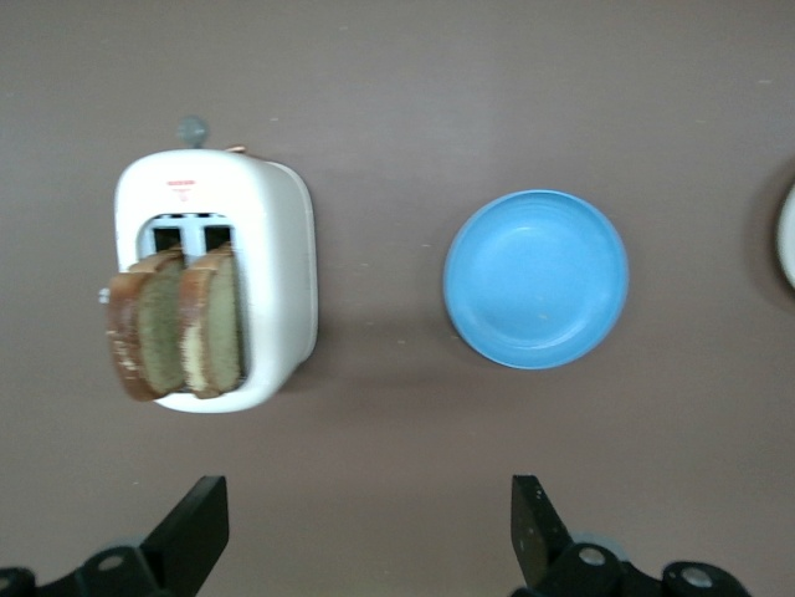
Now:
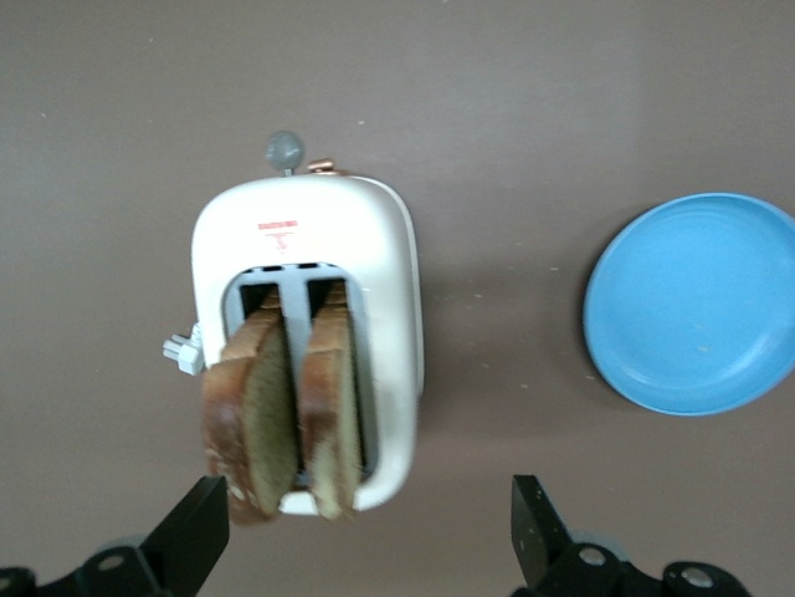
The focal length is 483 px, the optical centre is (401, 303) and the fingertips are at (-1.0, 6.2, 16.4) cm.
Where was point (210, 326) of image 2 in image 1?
[127, 257]
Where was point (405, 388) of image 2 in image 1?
[276, 313]
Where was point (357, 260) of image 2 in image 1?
[240, 213]
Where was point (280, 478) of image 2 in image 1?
[170, 371]
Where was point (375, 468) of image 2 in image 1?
[250, 374]
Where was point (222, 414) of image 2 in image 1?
[121, 306]
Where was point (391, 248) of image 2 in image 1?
[268, 205]
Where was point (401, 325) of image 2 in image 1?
[275, 264]
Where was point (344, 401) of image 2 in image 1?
[216, 308]
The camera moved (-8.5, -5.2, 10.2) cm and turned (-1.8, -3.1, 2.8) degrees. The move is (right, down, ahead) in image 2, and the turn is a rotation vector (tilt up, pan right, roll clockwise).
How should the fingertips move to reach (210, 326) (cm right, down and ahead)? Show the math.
Match in image 1: (127, 257)
Lens distortion: small
Without the rotation = (127, 257) rotated by (1.8, 3.1, -2.8) degrees = (158, 256)
Shift in y = 256 - 326 = -70 px
Pixels from centre = 256 - 303 = -47 px
Depth = (focal length * move down - pixels from centre * move ahead) / shift = (483 * (-5.2) - (-47) * 10.2) / (-70) = (-2511.6 - (-479.4)) / (-70) = -2032.2 / (-70) = 29.0 cm
Right of the camera = (x - centre x) * depth / focal length = (210 - 401) * 29.0 / 483 = -11.5 cm
Down from the camera = (y - centre y) * depth / focal length = (326 - 303) * 29.0 / 483 = 1.4 cm
Offset = (right, down, depth) - fingertips = (-11.5, 1.4, 29.0) - (-1.0, 6.2, 16.4) = (-10.5, -4.8, 12.6) cm
Would closing now pinch that exact spot? no
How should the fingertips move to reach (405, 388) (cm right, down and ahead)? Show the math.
Match in image 1: (276, 313)
Lens distortion: small
Without the rotation = (276, 313) rotated by (1.8, 3.1, -2.8) degrees = (304, 303)
Shift in x = 304 - 405 = -101 px
Pixels from centre = 304 - 401 = -97 px
Depth = (focal length * move right - pixels from centre * move ahead) / shift = (483 * (-8.5) - (-97) * 10.2) / (-101) = (-4105.5 - (-989.4)) / (-101) = -3116.1 / (-101) = 30.9 cm
Right of the camera = (x - centre x) * depth / focal length = (405 - 401) * 30.9 / 483 = 0.3 cm
Down from the camera = (y - centre y) * depth / focal length = (388 - 303) * 30.9 / 483 = 5.4 cm
Offset = (right, down, depth) - fingertips = (0.3, 5.4, 30.9) - (-1.0, 6.2, 16.4) = (1.3, -0.8, 14.5) cm
Would closing now pinch that exact spot? no
